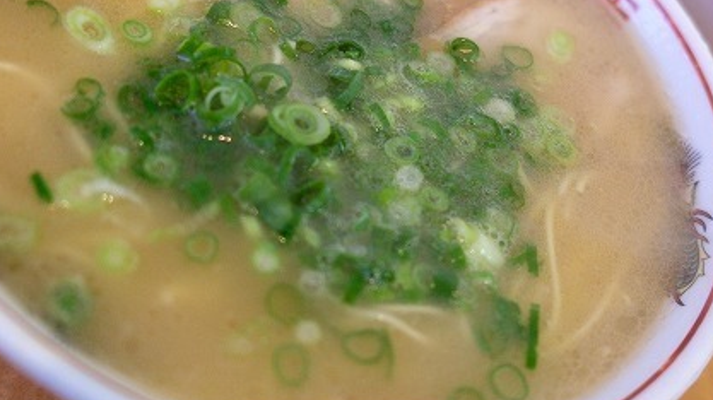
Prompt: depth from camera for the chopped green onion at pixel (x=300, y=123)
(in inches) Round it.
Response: It's 11 inches away.

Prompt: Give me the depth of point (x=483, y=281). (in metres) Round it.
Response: Roughly 0.28 metres from the viewpoint.

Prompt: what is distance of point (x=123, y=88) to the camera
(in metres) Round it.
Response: About 0.28 metres from the camera.

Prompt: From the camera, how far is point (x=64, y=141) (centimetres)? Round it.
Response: Roughly 27 centimetres from the viewpoint.

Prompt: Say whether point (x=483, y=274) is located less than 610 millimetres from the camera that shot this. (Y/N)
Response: Y.

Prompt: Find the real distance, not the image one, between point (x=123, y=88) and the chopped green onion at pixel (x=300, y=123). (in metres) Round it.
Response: 0.04 metres

